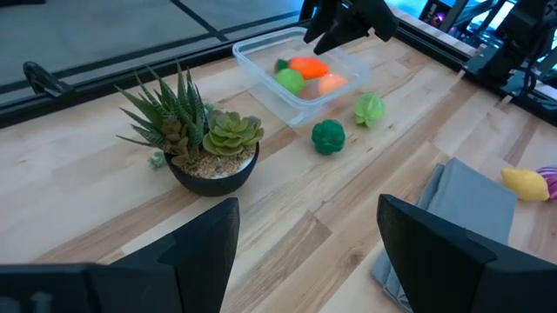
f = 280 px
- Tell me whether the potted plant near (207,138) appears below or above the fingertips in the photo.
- Above.
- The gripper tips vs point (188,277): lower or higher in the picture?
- Higher.
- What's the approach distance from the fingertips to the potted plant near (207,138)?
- 186 millimetres.
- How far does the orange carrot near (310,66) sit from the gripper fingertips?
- 418 millimetres.
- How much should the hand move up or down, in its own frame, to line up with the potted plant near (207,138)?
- Down: 24 millimetres.
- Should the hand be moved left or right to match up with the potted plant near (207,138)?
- Left.
